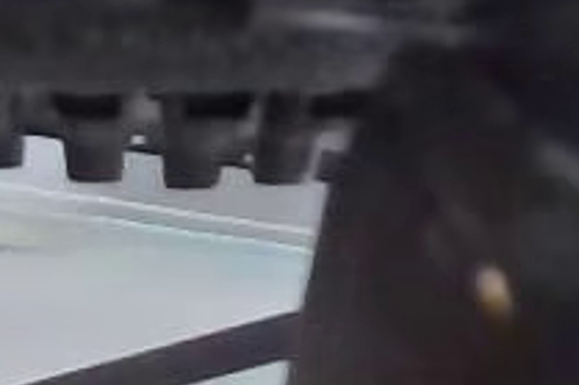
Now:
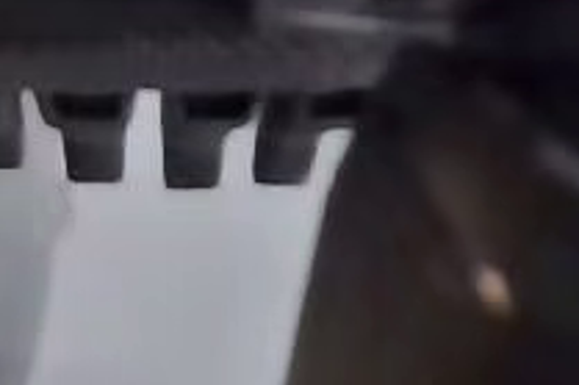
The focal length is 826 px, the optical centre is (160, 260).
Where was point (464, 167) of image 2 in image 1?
on the gripper
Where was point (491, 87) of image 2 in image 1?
on the gripper
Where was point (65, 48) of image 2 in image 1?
on the gripper
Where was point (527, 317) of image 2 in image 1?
on the gripper
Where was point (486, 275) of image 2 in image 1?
on the gripper
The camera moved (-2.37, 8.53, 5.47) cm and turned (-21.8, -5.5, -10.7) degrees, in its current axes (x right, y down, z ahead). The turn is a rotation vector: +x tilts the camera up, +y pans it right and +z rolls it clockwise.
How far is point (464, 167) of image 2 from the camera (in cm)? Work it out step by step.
In image 1: it moves with the camera, so can't triangulate
Depth: about 5.1 cm
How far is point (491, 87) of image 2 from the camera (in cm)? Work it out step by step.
In image 1: it moves with the camera, so can't triangulate
Depth: about 5.2 cm
